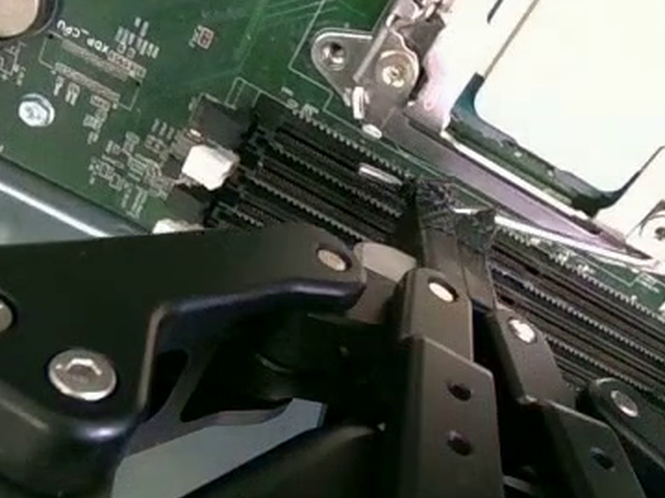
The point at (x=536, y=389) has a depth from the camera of 0.11 m.
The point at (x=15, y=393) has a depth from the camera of 0.07 m.
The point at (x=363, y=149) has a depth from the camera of 0.17 m.
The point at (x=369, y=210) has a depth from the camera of 0.17 m.
